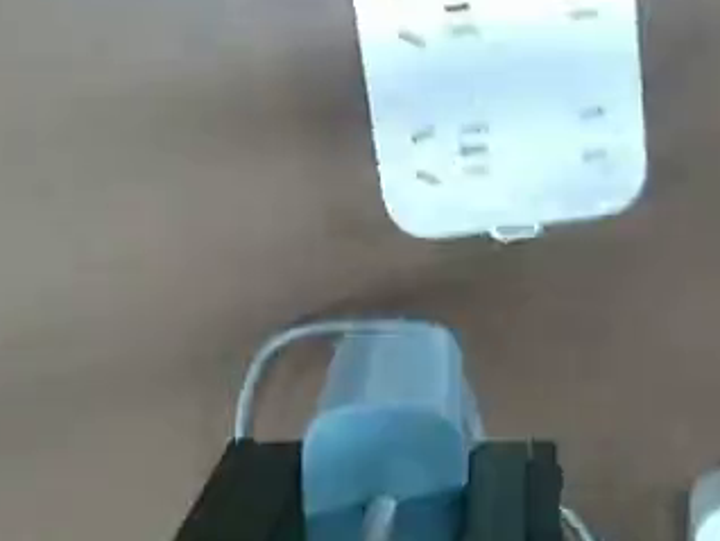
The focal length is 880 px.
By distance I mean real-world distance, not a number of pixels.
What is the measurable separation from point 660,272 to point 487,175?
0.073m

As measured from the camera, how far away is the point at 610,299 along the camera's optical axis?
0.293m

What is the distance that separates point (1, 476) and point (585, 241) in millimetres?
221

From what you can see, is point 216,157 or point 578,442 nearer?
point 216,157

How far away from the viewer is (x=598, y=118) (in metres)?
0.258

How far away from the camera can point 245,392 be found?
311 millimetres

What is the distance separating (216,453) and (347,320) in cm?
6.9

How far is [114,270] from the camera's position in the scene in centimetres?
29.9

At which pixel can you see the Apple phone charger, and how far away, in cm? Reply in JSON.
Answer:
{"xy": [379, 451], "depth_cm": 13.7}

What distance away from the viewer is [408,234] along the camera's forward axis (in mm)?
289

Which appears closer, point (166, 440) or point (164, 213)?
point (164, 213)

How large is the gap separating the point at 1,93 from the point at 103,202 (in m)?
0.046

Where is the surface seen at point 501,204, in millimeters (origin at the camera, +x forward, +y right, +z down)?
(268, 44, -20)

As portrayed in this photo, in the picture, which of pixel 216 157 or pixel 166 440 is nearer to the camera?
pixel 216 157

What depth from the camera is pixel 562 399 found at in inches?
12.02

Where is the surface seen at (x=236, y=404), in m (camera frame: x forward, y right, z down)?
(0.313, -0.042, 0.046)

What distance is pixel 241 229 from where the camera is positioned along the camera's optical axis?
292 mm

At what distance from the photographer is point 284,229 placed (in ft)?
0.956
